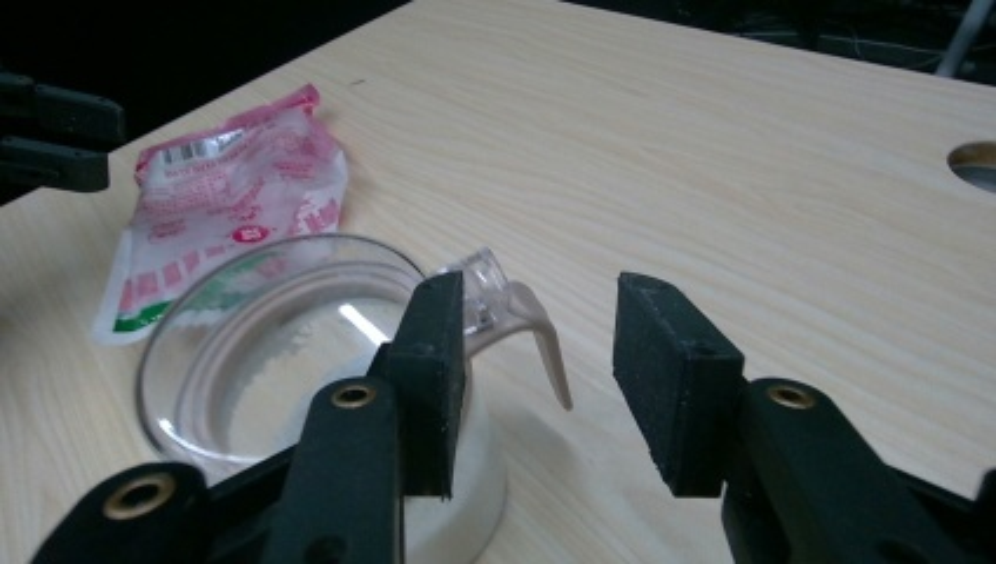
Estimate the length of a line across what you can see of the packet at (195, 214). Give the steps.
Actual size ≈ 15.4 cm
Opposite edges: (113, 261), (332, 138)
Size in the image = √((332 - 113)² + (261 - 138)²) = 251 px
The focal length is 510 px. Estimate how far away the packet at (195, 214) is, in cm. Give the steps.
Distance = focal length · actual size / size in the image = 510 · 15.4 / 251 = 31.3 cm
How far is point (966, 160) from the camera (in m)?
0.296
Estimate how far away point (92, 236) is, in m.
0.363
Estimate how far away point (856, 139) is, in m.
0.310
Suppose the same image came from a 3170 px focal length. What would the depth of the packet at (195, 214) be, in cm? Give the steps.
Distance = focal length · actual size / size in the image = 3170 · 15.4 / 251 = 194.5 cm
